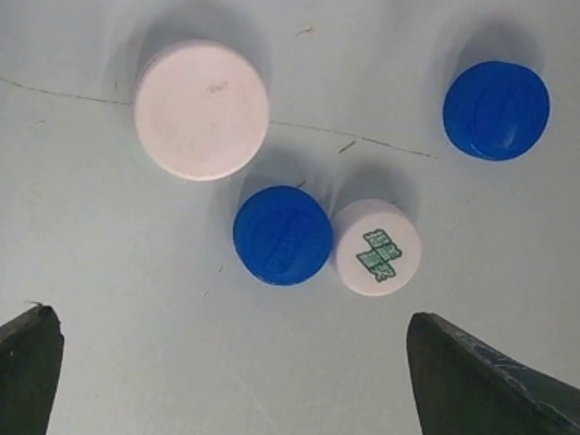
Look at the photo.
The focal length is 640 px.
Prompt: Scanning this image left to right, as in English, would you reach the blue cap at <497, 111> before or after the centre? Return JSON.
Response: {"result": "after"}

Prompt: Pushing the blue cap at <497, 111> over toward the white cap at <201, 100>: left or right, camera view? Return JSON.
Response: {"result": "left"}

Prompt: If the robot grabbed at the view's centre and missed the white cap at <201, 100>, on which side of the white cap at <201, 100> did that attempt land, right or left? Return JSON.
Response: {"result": "right"}

